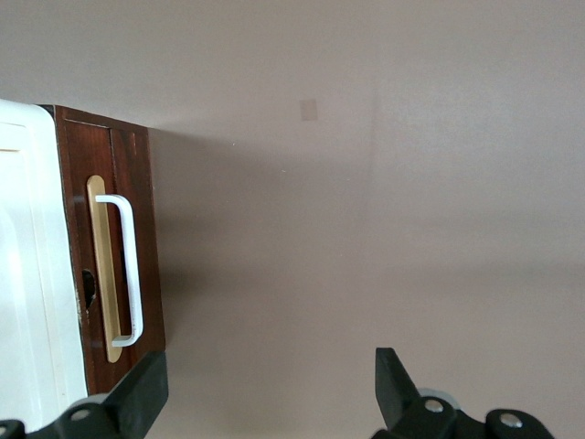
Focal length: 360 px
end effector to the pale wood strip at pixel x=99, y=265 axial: 0.20 metres
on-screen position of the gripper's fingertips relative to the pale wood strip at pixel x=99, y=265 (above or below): Below
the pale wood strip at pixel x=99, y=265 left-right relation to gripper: Left
